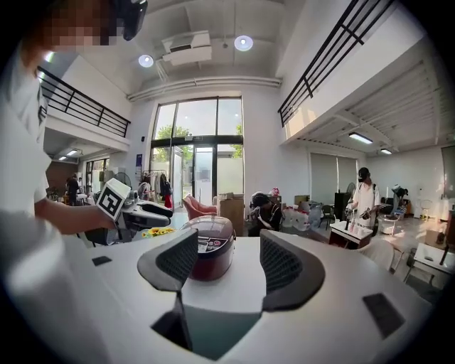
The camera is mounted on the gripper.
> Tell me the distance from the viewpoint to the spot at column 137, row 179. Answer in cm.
Looks like 320.9 cm.
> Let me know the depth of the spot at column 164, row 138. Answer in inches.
The spot at column 164, row 138 sits about 139.7 in away.
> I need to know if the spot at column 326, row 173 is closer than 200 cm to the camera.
No.
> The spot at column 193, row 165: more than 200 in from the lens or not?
No.
